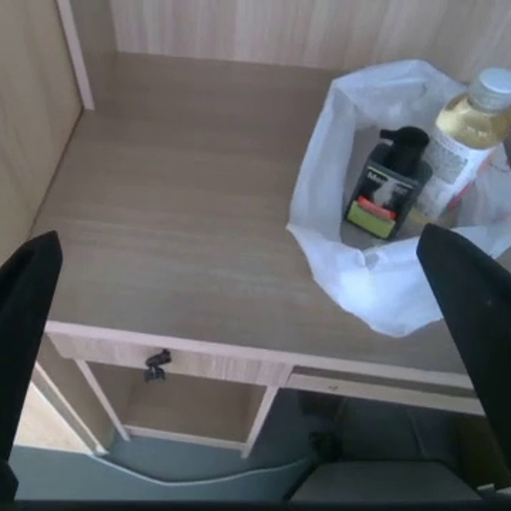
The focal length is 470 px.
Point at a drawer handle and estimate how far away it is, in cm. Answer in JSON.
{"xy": [155, 374], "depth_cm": 52.7}
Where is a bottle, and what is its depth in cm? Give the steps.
Location: (473, 122)
Opposite edges: (436, 122), (486, 159)
Apparent size = sqrt((486 - 436)^2 + (159 - 122)^2) = 62 px
Physical size: about 6.1 cm
Distance from the camera = focal length * physical size / apparent size = 470 * 6.1 / 62 = 46.2 cm
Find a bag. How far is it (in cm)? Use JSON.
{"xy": [391, 97], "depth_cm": 56.3}
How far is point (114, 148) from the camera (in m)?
0.618
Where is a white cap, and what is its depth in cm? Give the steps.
Location: (496, 85)
Opposite edges: (480, 107), (509, 72)
Apparent size = sqrt((509 - 480)^2 + (107 - 72)^2) = 45 px
Physical size: about 4.0 cm
Distance from the camera = focal length * physical size / apparent size = 470 * 4.0 / 45 = 41.8 cm
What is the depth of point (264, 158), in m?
0.611
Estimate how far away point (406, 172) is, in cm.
46.4
